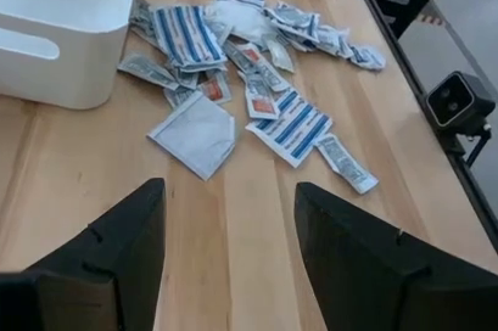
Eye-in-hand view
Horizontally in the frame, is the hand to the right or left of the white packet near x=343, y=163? left
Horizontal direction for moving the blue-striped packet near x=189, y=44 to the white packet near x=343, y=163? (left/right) right
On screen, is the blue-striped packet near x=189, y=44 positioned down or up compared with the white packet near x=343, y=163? up
